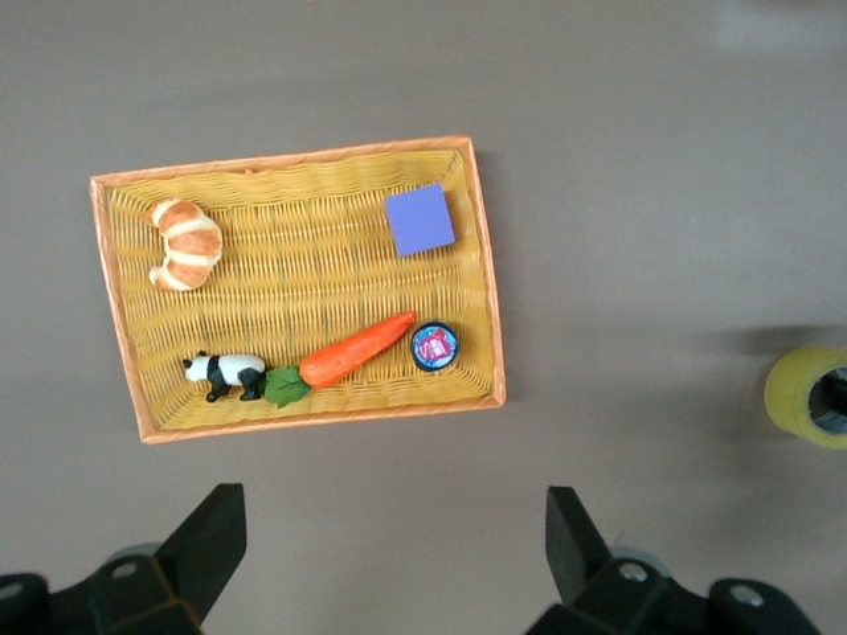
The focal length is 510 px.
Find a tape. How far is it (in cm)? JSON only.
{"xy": [810, 394], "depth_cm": 60.6}
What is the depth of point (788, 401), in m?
0.57
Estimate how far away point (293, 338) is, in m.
0.59
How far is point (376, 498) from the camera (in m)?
0.61
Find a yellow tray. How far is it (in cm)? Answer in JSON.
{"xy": [305, 291], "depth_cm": 58.6}
